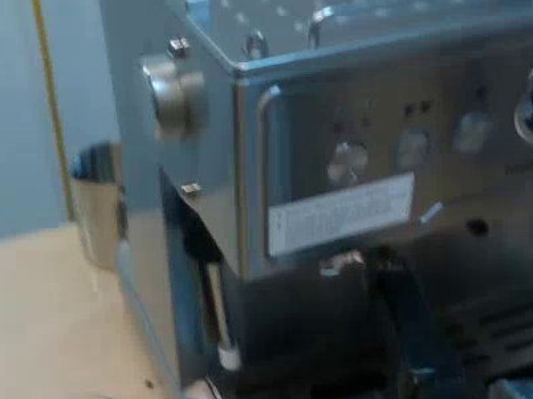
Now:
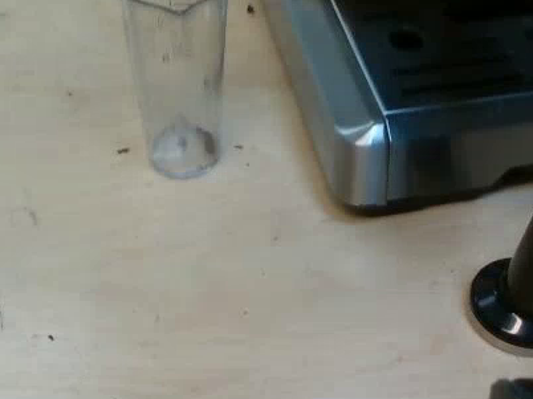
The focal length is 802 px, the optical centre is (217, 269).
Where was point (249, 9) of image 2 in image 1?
[148, 384]
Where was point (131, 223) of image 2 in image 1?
out of view
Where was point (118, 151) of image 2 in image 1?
out of view
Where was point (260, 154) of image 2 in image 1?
out of view
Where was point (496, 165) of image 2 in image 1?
out of view
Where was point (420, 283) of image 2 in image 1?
out of view
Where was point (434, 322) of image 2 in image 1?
out of view
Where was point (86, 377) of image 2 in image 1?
out of view
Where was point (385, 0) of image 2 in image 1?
[261, 390]
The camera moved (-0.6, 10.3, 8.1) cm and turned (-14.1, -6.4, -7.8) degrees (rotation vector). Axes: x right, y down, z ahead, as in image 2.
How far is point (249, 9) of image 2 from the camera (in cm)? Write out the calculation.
Same point in image 1: (148, 384)
Lens distortion: small
With the camera's turn undone = (148, 384) rotated by (14.1, 6.4, 7.8) degrees = (237, 182)
Parallax in y = 182 - 9 = 173 px
Pixels from centre = 182 - 269 = -87 px
Depth = (focal length * move down - pixels from centre * move ahead) / parallax = (802 * 10.3 - (-87) * 8.1) / 173 = (8260.6 - (-704.7)) / 173 = 8965.3 / 173 = 51.8 cm
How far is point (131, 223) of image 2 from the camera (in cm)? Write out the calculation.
Same point in image 1: out of view, so can't triangulate
Depth ~ 41.8 cm
